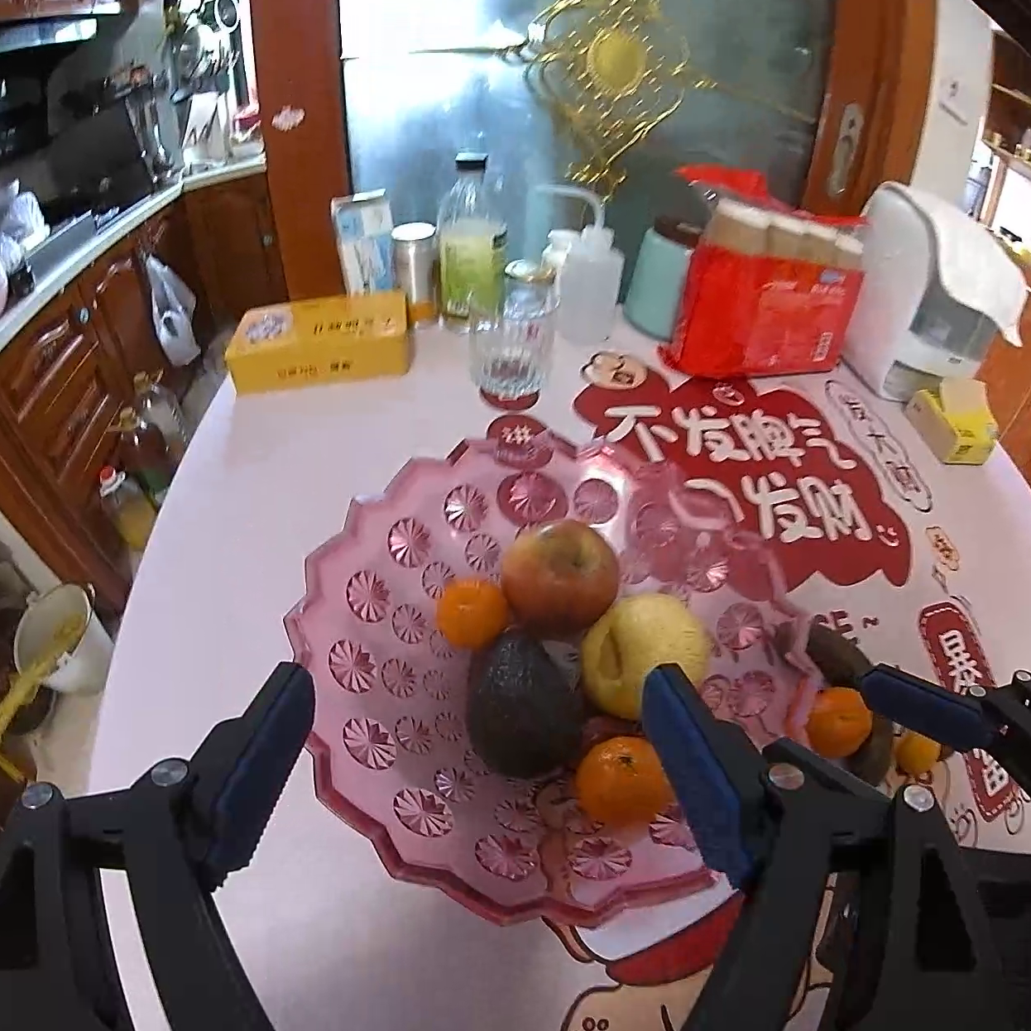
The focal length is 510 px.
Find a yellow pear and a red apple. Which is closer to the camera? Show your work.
Yellow pear: pixel (641, 652), depth ≈ 23.1 cm
Red apple: pixel (560, 577), depth ≈ 26.8 cm
Depths: 23.1 < 26.8
Closer: yellow pear
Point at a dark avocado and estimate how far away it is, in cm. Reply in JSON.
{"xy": [523, 706], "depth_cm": 22.8}
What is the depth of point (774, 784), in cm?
6.8
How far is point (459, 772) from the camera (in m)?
0.24
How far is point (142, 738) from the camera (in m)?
0.26
